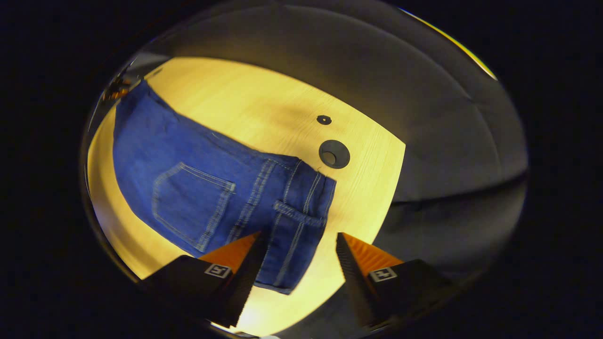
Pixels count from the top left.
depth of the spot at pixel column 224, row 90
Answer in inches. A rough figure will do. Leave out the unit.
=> 9
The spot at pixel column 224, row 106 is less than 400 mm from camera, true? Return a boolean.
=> true
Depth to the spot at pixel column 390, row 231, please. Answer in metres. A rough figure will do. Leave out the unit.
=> 0.41
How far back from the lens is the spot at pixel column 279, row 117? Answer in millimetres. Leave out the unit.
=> 227
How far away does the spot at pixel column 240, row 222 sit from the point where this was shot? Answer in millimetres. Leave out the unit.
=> 155
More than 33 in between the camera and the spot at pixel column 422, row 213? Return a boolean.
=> false
